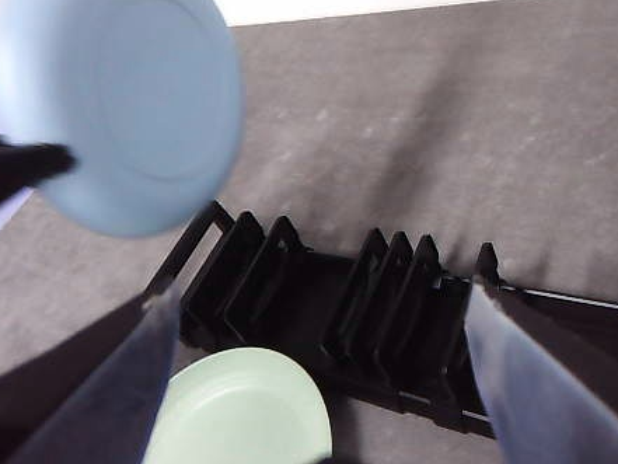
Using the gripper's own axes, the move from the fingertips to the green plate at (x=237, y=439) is 7.0 centimeters left, 31.4 centimeters down and 28.3 centimeters forward.
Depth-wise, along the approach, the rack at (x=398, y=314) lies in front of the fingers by 25.8 centimeters.
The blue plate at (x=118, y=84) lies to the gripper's left.
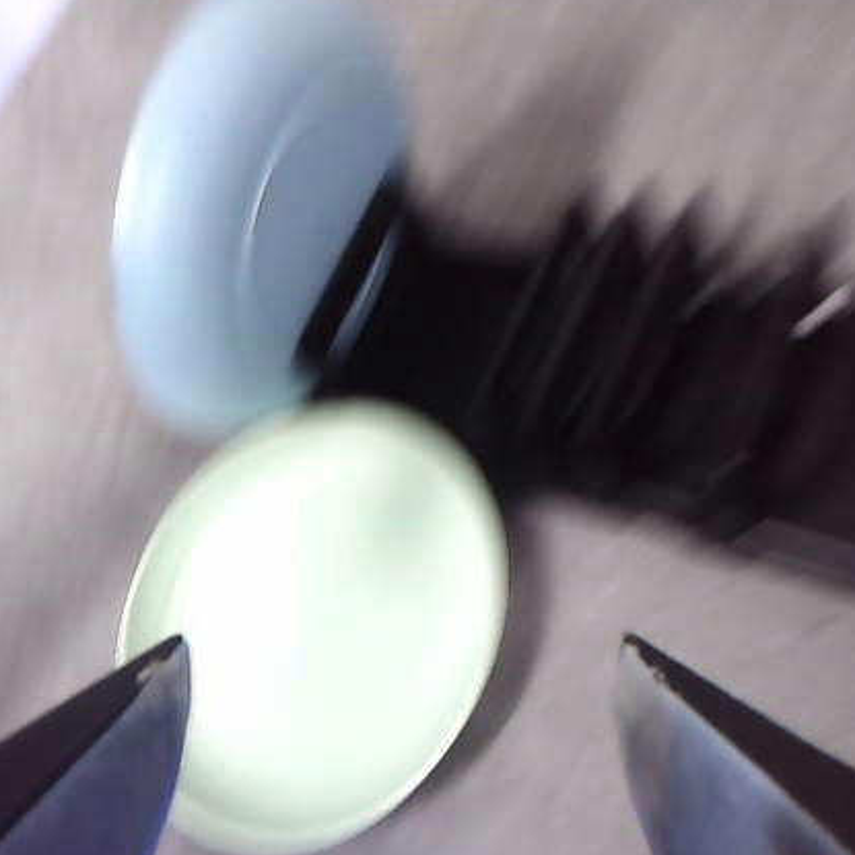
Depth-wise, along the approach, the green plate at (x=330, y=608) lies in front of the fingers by 26.7 centimeters.
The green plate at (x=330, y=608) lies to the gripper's left.
